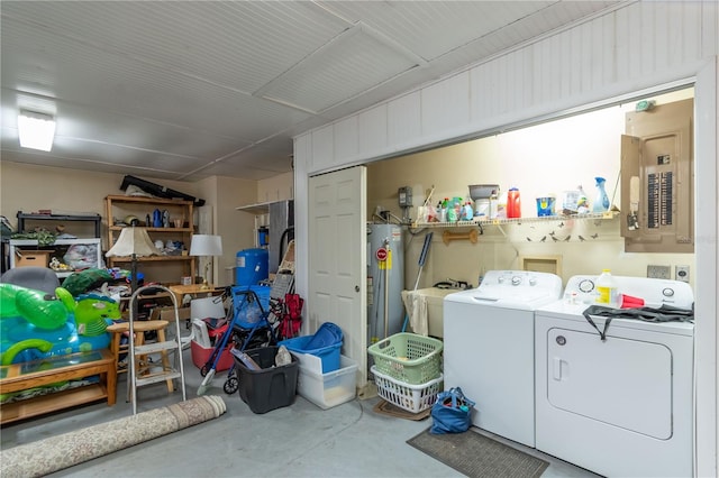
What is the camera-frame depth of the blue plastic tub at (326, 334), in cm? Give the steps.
Edges: (310, 335), (343, 335)
True size parallel to the image plane ≈ 32.7 cm
Apparent size = 343 − 310 = 33 px
Focal length ≈ 340 px
Distance = focal length × true size ÷ apparent size = 340 × 32.7 ÷ 33 = 336.9 cm
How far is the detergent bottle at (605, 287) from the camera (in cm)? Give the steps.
Edges: (606, 269), (607, 305)
True size parallel to the image plane ≈ 24.2 cm
Apparent size = √((607 − 606)² + (305 − 269)²) = 36 px
Distance = focal length × true size ÷ apparent size = 340 × 24.2 ÷ 36 = 228.6 cm
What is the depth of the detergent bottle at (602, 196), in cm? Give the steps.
Edges: (602, 177), (601, 212)
True size parallel to the image plane ≈ 27.0 cm
Apparent size = √((602 − 601)² + (212 − 177)²) = 35 px
Distance = focal length × true size ÷ apparent size = 340 × 27.0 ÷ 35 = 262.3 cm
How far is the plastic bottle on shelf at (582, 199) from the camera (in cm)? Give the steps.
Edges: (582, 185), (582, 213)
True size parallel to the image plane ≈ 22.0 cm
Apparent size = 213 − 185 = 28 px
Distance = focal length × true size ÷ apparent size = 340 × 22.0 ÷ 28 = 267.1 cm
